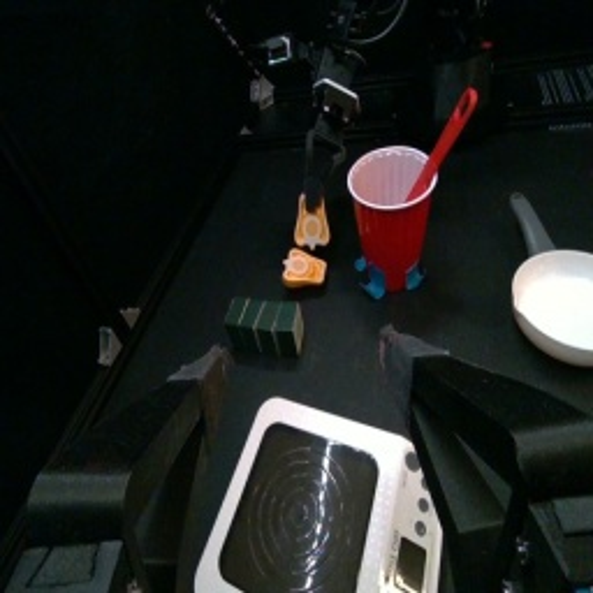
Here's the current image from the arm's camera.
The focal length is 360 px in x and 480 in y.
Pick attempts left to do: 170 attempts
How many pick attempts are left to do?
There are 170 attempts left to do.

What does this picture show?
A robot gripper reaches over a dark table holding a white-framed device with a black top, a dark green block, two orange items, a red cup with a utensil in it, and a white pan.

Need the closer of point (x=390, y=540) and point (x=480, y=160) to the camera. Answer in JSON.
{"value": "point (x=390, y=540)"}

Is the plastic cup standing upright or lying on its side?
Standing upright

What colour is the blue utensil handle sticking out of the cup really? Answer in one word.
Red

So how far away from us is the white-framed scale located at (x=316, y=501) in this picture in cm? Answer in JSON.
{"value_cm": 31.8}

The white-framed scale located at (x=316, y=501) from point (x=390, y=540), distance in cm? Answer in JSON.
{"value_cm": 6.6}

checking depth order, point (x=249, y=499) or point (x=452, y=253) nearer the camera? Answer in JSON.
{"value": "point (x=249, y=499)"}

